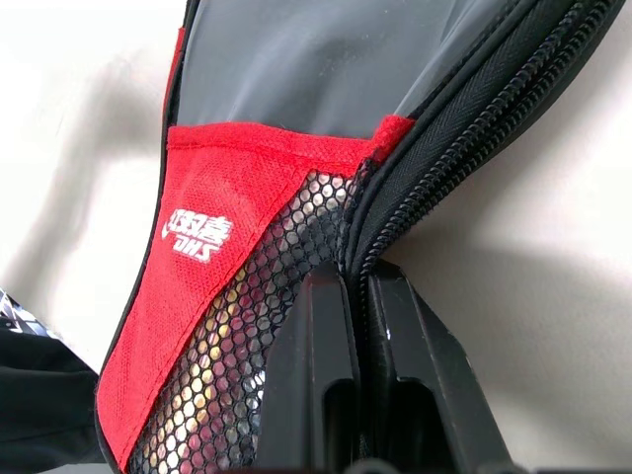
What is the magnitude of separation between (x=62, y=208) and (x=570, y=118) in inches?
11.16

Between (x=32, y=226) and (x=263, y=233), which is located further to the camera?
(x=32, y=226)

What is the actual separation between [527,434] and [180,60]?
20.5cm

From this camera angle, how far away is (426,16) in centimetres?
10.3

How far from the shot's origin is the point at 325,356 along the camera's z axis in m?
0.06

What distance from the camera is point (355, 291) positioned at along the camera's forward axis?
0.08 metres

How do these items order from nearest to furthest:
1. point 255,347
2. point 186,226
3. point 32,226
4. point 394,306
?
point 394,306, point 255,347, point 186,226, point 32,226

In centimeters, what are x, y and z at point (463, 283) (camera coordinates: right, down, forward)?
(3.8, 1.2, 9.8)

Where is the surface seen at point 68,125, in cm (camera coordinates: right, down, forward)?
(-17.6, -8.0, 27.9)

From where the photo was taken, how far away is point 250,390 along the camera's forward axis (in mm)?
96

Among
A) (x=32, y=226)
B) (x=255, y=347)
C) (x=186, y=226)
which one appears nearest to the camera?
(x=255, y=347)

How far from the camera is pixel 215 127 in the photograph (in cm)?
13.9

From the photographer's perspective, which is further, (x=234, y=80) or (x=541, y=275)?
(x=234, y=80)

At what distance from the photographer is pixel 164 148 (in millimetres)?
186

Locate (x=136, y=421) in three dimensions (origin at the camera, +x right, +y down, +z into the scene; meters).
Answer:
(-0.054, 0.058, 0.121)

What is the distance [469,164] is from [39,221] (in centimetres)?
30.0

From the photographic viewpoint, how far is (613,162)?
85 millimetres

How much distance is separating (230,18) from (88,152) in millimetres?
152

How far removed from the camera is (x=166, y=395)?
0.373 ft

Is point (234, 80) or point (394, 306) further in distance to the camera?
point (234, 80)

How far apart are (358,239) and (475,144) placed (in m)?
0.03

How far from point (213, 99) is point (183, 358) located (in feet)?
0.34

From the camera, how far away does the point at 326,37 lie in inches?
4.78
